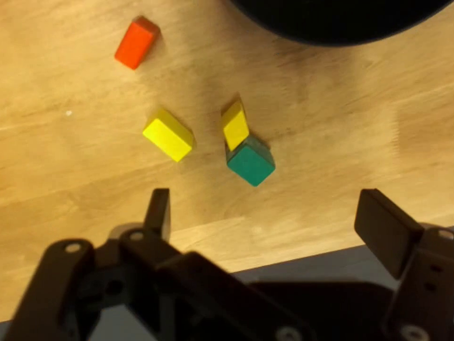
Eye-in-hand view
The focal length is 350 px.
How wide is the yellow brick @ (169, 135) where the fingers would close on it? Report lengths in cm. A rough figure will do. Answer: Roughly 4 cm
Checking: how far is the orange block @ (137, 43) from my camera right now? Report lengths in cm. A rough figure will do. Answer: Roughly 23 cm
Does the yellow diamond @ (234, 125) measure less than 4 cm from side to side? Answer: Yes
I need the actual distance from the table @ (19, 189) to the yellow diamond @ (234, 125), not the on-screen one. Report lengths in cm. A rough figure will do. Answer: Roughly 21 cm
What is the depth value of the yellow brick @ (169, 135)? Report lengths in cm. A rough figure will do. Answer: Roughly 26 cm
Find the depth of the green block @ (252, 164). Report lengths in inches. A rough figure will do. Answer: Roughly 11 in
